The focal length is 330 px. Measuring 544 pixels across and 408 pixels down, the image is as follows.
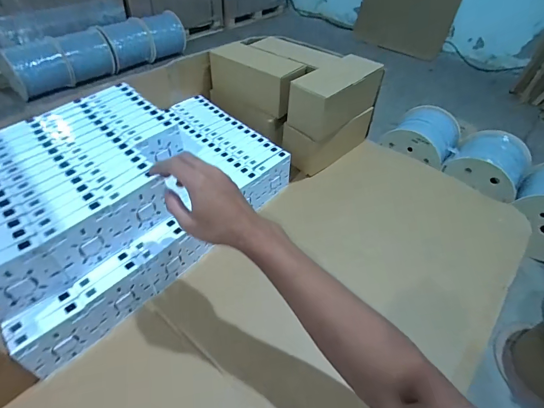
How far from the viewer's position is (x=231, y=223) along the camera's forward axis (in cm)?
36.0

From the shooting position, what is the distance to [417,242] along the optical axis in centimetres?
62.1

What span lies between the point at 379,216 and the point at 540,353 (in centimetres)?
97.0

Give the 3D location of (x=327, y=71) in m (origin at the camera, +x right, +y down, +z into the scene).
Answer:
(0.121, -0.290, 0.714)

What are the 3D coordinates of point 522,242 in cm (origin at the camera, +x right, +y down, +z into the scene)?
(50.1, 7.8, 65.4)

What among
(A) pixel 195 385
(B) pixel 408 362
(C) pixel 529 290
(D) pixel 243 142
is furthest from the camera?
(C) pixel 529 290

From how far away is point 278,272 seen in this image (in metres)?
0.357

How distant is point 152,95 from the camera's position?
2.361 feet

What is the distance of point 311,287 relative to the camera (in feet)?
1.149

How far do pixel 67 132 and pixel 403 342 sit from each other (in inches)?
22.71

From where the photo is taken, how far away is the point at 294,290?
0.357m

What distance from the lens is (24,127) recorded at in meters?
0.540

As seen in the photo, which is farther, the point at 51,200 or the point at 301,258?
the point at 51,200

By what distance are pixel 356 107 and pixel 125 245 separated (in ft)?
1.753

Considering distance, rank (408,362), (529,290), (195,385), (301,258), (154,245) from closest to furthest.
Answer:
(408,362), (301,258), (195,385), (154,245), (529,290)

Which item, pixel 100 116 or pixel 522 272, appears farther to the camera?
pixel 522 272

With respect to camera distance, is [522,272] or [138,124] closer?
[138,124]

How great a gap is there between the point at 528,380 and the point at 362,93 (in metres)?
1.232

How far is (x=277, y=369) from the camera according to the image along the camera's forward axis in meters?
0.448

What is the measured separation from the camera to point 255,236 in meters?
0.357

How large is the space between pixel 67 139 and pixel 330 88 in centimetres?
47.6

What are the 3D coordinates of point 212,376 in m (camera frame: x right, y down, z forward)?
(-0.081, 0.233, 0.442)

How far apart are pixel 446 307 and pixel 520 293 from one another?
1.230 metres
